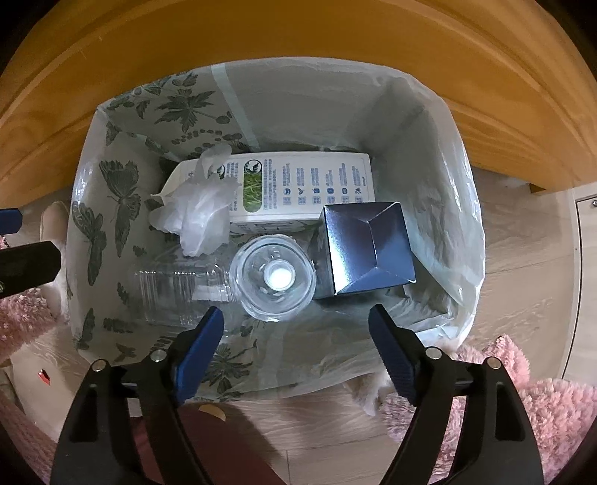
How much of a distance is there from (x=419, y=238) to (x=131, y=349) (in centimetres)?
24.2

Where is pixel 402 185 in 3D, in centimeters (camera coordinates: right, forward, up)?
(8.6, 16.8, 5.0)

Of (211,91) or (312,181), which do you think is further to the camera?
(312,181)

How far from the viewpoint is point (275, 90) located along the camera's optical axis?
12.8 cm

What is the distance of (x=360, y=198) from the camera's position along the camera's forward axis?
0.667ft

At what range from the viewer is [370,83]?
11.9 cm

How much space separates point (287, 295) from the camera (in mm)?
205

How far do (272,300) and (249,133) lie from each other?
5.87 inches

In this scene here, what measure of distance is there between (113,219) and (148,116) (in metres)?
0.089

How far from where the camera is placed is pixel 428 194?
0.456ft

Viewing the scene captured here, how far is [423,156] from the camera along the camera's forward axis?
13.6 centimetres

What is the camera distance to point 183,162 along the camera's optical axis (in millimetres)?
198

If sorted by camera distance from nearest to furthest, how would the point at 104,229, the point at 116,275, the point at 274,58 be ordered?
the point at 274,58, the point at 104,229, the point at 116,275

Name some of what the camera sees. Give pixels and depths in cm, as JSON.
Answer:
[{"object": "blue box", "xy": [369, 246], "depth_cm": 15.2}, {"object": "white carton", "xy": [302, 187], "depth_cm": 20.2}, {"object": "leaf-and-butterfly plastic bag", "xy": [336, 86], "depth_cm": 12.4}]

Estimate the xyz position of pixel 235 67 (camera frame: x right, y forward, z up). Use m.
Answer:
(-0.037, 0.104, 0.109)

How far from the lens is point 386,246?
15.3cm

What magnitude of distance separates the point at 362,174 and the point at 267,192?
0.298 feet
